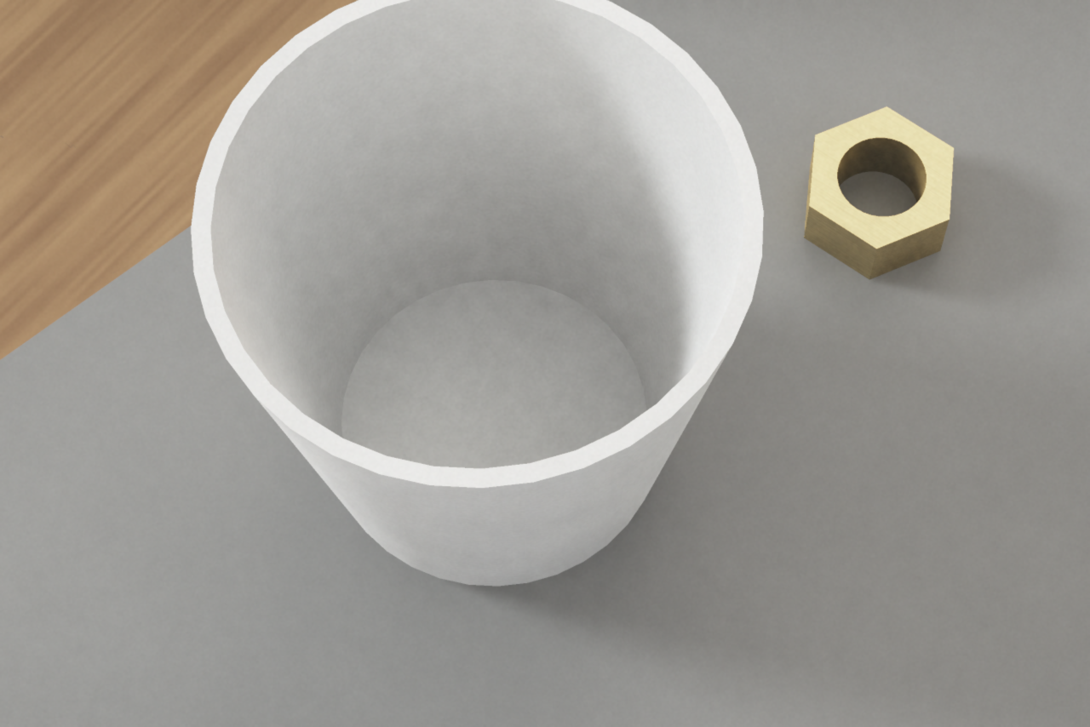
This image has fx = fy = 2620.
- Depth of the surface at (588, 295) from the viewer?
- approx. 48.1 centimetres
- Depth of the cup located at (479, 267) from the viewer?
- approx. 48.3 centimetres
- Depth of the nut located at (892, 156) from the viewer?
- approx. 49.2 centimetres
- Depth of the surface at (553, 278) from the viewer?
- approx. 48.2 centimetres
